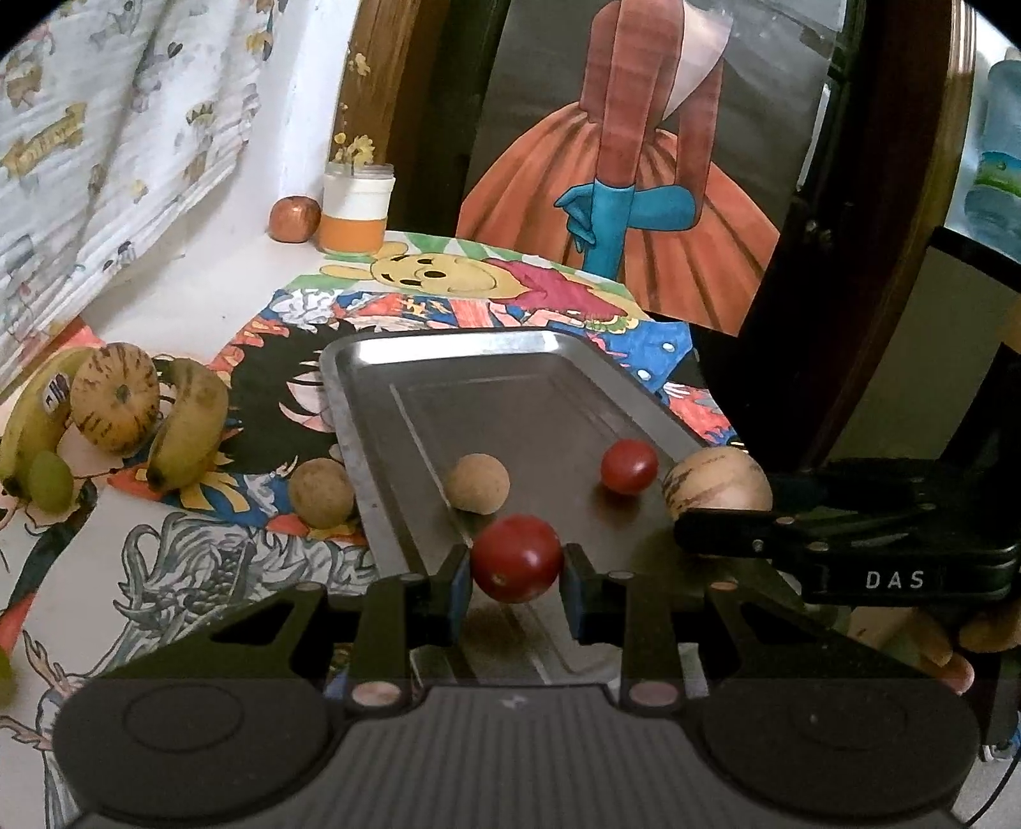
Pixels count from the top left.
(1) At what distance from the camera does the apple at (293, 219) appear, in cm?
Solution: 47.1 cm or so.
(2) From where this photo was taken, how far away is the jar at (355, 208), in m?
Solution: The jar at (355, 208) sits about 0.450 m away.
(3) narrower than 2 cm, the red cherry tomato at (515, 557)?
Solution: No.
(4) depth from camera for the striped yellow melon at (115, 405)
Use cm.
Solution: Approximately 16.1 cm.
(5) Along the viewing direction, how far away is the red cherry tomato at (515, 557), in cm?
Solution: It's roughly 14.0 cm from the lens.
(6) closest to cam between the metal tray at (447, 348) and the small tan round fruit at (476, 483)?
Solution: Looks like the small tan round fruit.
